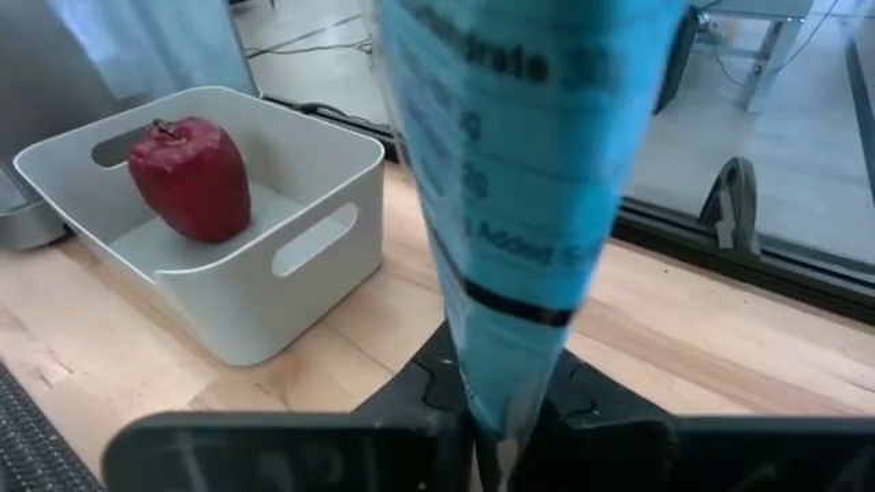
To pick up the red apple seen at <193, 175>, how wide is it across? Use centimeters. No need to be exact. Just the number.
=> 7
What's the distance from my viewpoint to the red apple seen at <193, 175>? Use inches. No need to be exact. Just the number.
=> 11
